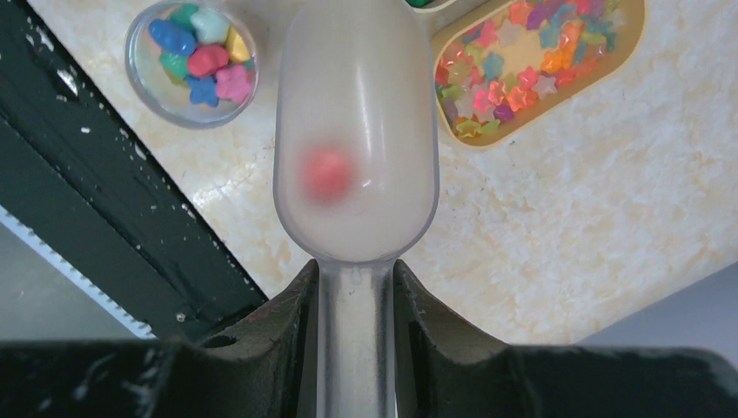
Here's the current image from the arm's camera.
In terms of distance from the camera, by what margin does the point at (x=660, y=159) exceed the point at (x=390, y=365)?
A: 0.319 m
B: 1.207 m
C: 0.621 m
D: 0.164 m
A: 0.319 m
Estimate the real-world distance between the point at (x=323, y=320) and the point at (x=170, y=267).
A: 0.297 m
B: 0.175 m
A: 0.297 m
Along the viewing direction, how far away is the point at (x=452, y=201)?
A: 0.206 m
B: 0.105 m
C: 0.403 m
C: 0.403 m
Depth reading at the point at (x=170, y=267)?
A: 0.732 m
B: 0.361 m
B: 0.361 m
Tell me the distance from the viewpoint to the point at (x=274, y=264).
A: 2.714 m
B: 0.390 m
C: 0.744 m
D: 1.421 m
B: 0.390 m
